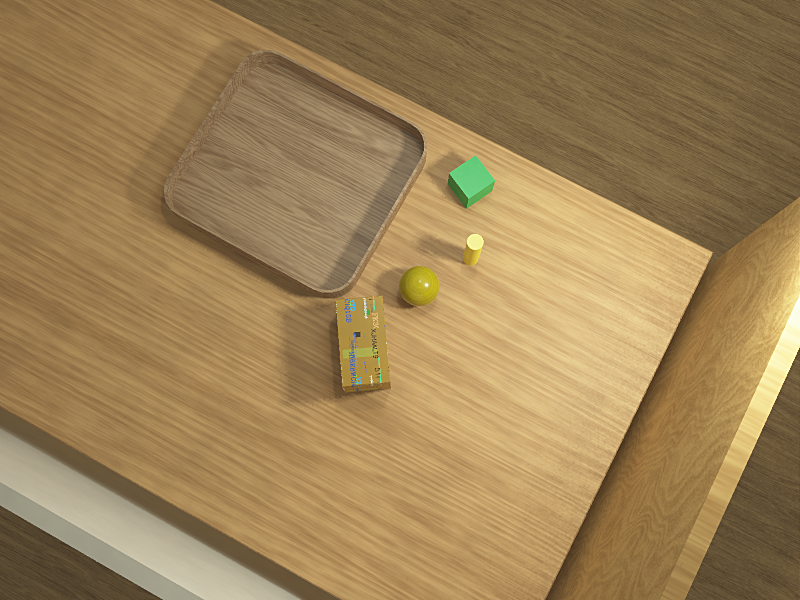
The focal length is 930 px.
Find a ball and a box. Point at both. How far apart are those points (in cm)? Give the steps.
Ball: at (419, 286), depth ≈ 127.0 cm
Box: at (362, 344), depth ≈ 123.7 cm
Offset in the image plane ≈ 10.9 cm
Depth offset = 127.0 − 123.7 = 3.3 cm
Total distance = √(offset in the image plane² + depth offset²) = √(10.9² + 3.3²) = 11.4 cm
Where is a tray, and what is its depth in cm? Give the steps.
Pixel: (297, 173)
Edges: (204, 120), (390, 223)
Size in the image = √((390 − 204)² + (223 − 120)²) = 213 px
True size ≈ 31.5 cm
Distance from the camera = focal length × true size / size in the image = 930 × 31.5 / 213 = 137.5 cm
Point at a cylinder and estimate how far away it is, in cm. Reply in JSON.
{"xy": [473, 249], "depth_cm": 124.8}
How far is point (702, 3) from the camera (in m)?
2.182
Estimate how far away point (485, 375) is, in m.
1.301
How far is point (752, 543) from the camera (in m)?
1.928
